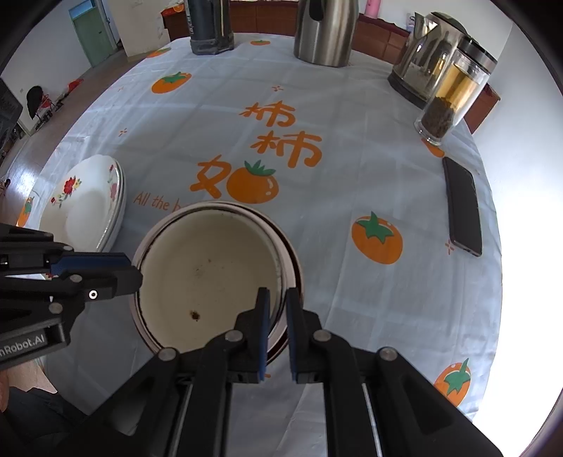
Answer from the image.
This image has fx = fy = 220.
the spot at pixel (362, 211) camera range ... 22 centimetres
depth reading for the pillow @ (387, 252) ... pillow not found
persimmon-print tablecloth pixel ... (352, 168)
